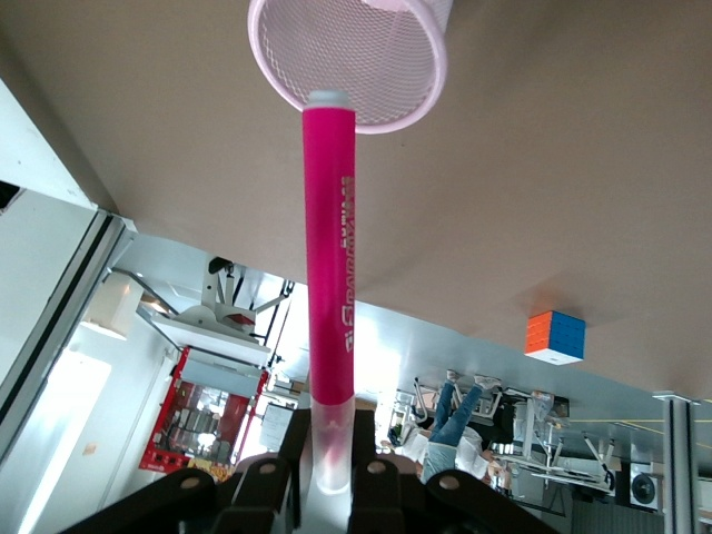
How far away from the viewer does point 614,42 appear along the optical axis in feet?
0.818

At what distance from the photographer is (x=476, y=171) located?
384 mm

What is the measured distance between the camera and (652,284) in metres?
0.487

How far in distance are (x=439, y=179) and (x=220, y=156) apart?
234 millimetres

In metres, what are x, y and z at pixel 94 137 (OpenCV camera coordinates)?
(-0.304, -0.154, 0.489)

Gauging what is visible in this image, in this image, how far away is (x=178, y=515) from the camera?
0.101 metres

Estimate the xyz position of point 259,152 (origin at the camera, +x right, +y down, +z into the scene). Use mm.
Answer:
(-101, -121, 437)

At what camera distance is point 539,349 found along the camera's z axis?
61.7 centimetres

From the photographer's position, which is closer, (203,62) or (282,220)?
(203,62)

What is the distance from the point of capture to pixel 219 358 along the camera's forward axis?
2.086 meters

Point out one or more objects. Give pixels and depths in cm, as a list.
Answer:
- marker (330, 256): 12.0 cm

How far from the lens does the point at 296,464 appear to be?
0.417 ft

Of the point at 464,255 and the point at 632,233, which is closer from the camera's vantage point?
the point at 632,233

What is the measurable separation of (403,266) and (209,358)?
172.1 centimetres

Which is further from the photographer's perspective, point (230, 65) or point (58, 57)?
point (58, 57)

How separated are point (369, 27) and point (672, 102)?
200mm

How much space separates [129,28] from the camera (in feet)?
1.072

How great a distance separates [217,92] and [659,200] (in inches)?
15.25
